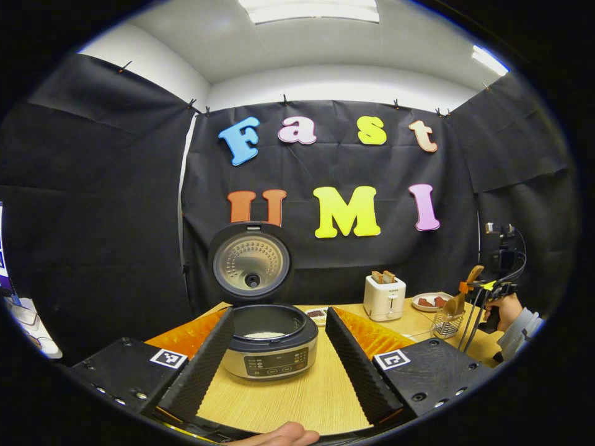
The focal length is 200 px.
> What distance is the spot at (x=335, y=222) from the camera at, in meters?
Roughly 0.951 meters.
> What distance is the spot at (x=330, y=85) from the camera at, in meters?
Roughly 1.088 meters.
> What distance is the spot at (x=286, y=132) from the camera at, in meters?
Roughly 1.008 meters.
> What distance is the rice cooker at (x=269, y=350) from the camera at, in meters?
Roughly 0.269 meters.
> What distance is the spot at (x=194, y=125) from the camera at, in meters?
Roughly 0.998 meters.
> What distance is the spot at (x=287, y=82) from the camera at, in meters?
Roughly 1.132 meters.
